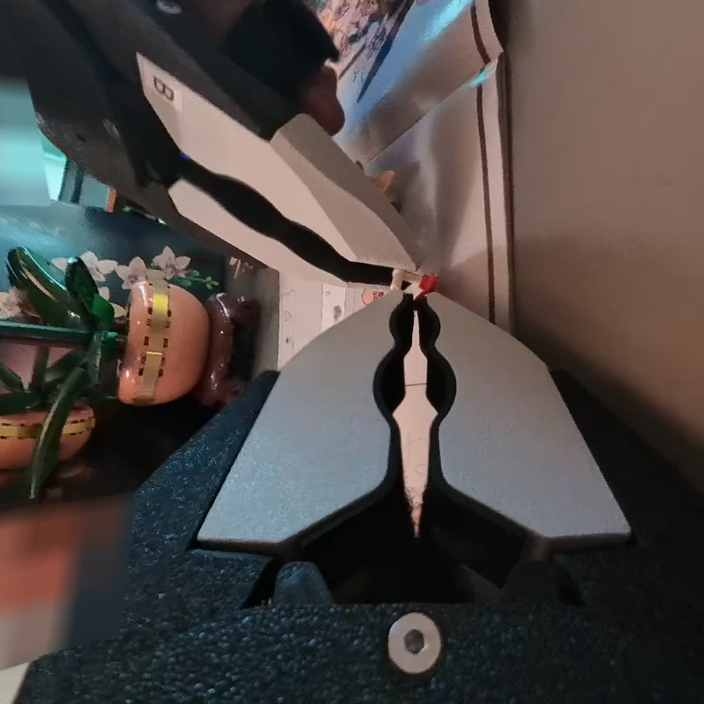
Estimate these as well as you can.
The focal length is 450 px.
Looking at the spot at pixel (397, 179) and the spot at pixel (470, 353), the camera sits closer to the spot at pixel (470, 353).
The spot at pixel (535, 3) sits 122 millimeters from the camera.
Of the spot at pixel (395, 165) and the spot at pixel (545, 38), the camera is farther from the spot at pixel (395, 165).
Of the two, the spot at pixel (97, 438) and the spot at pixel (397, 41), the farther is the spot at pixel (97, 438).
